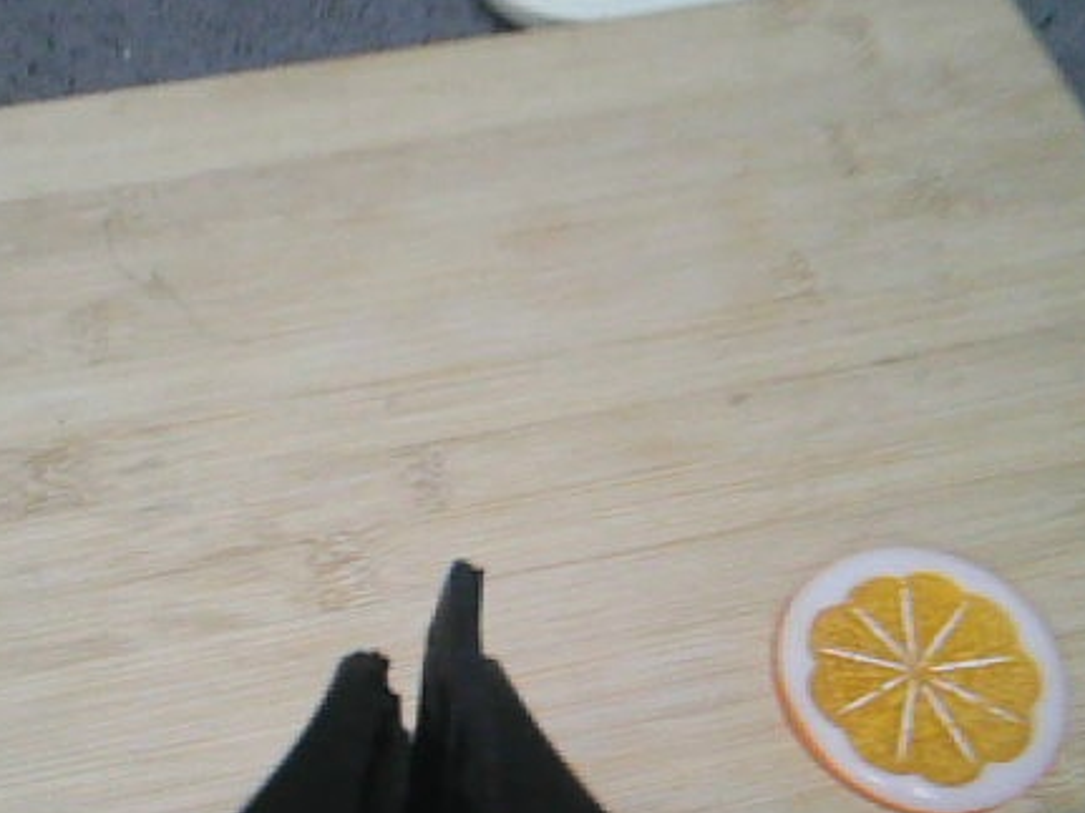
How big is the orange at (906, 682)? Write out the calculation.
True size ≈ 5.8 cm
Edges: (779, 682), (1063, 682)
Apparent size = 1063 - 779 = 284 px
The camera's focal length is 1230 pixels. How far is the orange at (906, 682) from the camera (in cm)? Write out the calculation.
Distance = focal length * true size / apparent size = 1230 * 5.8 / 284 = 25.1 cm
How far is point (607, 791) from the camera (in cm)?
24.3
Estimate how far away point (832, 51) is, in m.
0.358
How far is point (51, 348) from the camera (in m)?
0.299
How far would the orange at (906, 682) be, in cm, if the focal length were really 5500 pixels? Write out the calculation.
Distance = focal length * true size / apparent size = 5500 * 5.8 / 284 = 112.3 cm
